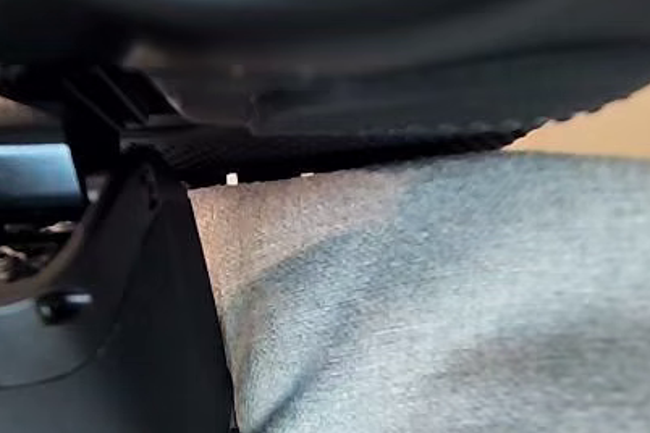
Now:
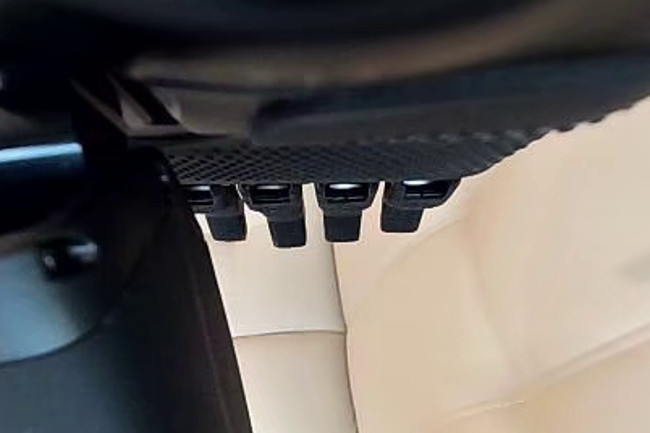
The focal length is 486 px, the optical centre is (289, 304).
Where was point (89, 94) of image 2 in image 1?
on the gripper
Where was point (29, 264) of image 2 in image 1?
on the gripper
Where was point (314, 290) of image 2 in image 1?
hidden
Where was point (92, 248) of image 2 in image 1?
on the gripper
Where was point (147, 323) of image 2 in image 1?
on the gripper
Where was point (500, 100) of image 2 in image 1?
on the gripper
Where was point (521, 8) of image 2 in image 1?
on the gripper
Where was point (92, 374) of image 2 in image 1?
on the gripper
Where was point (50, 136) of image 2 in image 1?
on the gripper
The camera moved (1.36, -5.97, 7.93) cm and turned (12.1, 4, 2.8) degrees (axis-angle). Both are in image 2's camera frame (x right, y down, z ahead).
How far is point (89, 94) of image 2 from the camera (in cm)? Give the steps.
Match in image 1: it moves with the camera, so can't triangulate
Estimated depth ≈ 5.1 cm
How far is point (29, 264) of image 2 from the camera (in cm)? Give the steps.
Match in image 1: it moves with the camera, so can't triangulate
Estimated depth ≈ 4.5 cm
